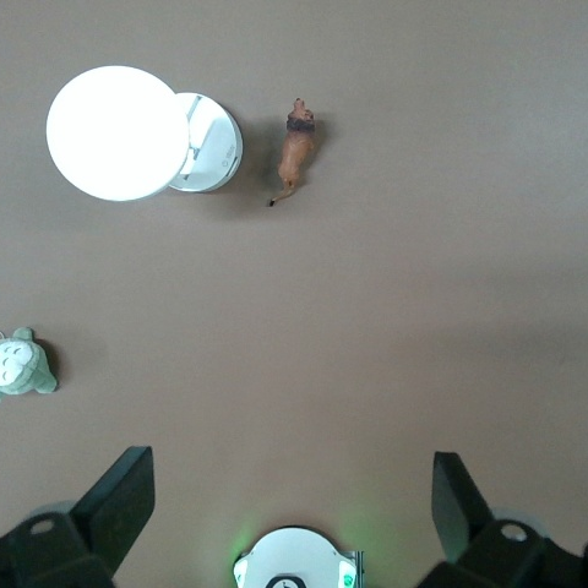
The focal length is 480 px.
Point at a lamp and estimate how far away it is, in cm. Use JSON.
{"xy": [128, 137], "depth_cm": 40.1}
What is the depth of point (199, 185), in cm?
59.1
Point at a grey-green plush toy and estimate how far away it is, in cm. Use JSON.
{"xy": [10, 364], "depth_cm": 62.2}
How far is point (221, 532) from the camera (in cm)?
73.1
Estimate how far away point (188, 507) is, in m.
0.725
